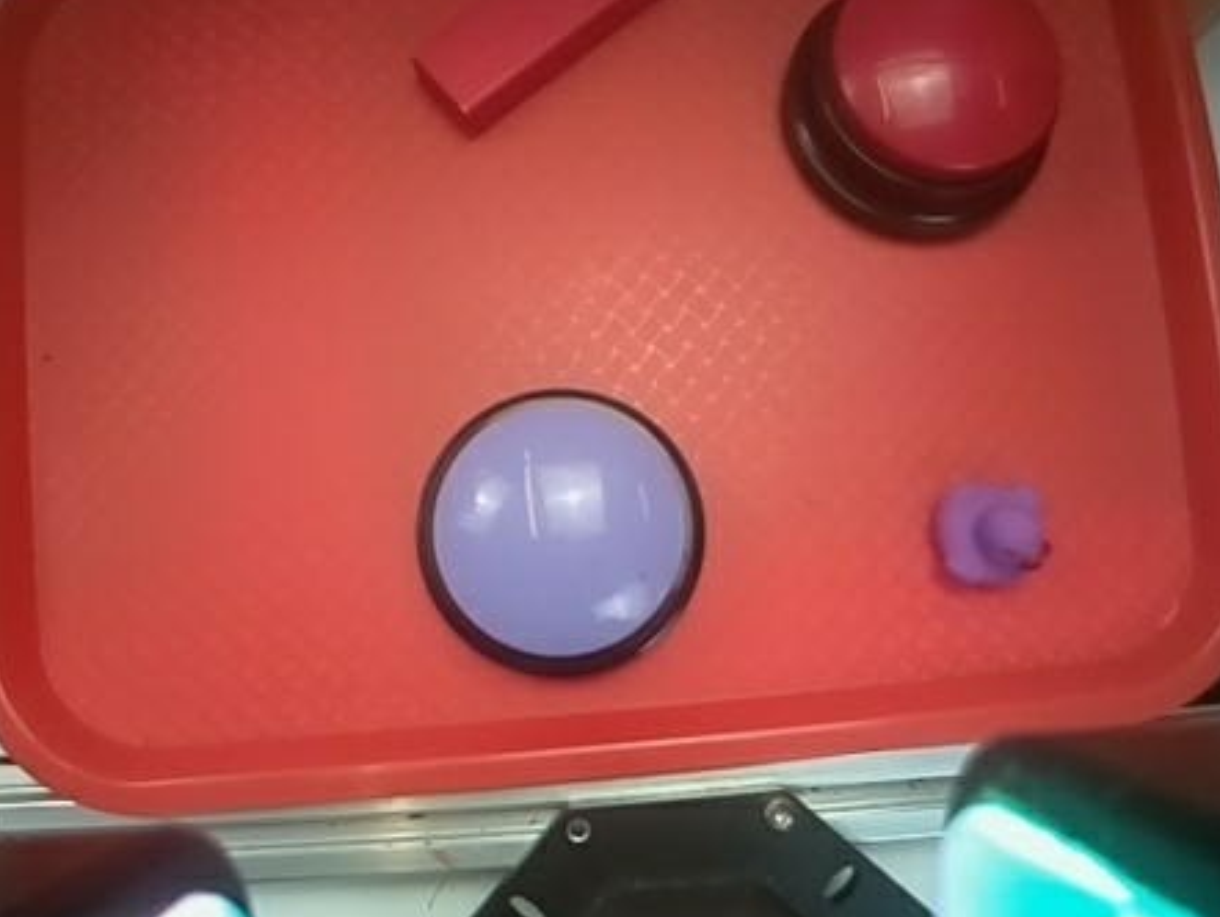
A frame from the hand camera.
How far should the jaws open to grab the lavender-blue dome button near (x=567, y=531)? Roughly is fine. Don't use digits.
eighty-one millimetres
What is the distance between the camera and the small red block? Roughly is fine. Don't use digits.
two hundred ninety-one millimetres
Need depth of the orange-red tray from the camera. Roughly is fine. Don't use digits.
two hundred ninety-eight millimetres
